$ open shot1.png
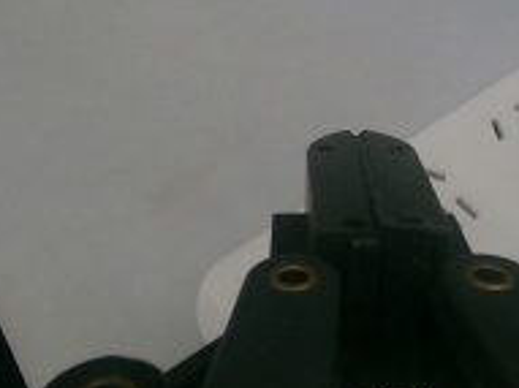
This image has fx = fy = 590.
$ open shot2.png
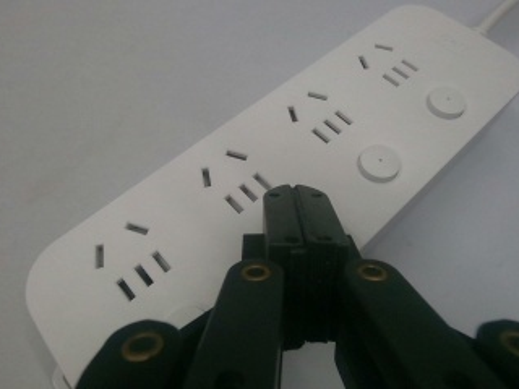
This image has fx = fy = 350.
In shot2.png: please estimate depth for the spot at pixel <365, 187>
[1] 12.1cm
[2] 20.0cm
1
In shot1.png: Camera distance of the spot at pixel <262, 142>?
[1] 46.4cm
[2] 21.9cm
2
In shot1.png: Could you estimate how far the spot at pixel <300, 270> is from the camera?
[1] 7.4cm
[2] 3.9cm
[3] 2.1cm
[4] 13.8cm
1
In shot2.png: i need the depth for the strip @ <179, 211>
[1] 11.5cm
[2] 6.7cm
1
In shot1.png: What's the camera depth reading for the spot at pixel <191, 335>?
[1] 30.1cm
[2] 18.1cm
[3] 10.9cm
2
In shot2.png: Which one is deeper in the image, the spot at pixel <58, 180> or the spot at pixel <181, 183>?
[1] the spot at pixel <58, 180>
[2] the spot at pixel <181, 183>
1
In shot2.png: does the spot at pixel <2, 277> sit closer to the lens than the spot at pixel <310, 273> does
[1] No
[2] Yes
1
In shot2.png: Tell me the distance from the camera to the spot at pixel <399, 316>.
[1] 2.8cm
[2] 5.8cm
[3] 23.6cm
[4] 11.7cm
2
